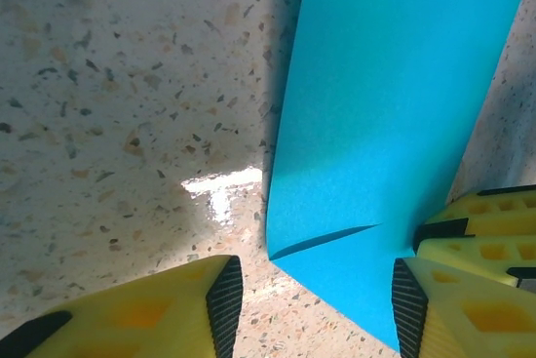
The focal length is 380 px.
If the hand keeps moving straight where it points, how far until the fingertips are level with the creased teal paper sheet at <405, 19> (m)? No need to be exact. around 0.05 m
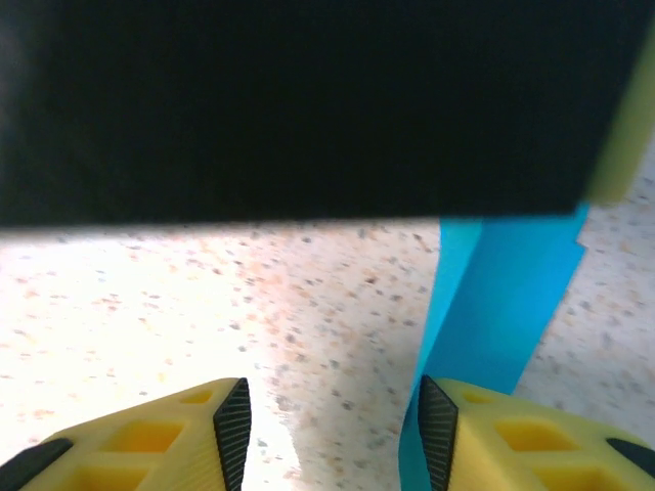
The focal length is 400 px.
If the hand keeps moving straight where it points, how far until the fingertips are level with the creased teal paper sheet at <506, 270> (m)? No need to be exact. around 0.02 m
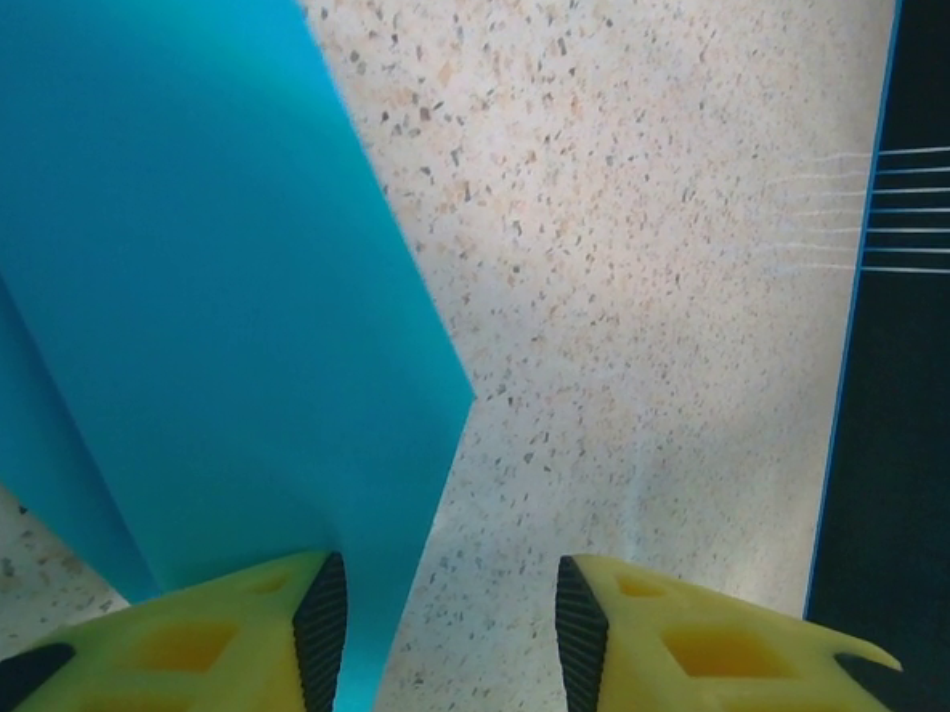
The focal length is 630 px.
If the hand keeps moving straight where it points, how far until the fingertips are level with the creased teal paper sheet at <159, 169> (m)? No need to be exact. around 0.02 m
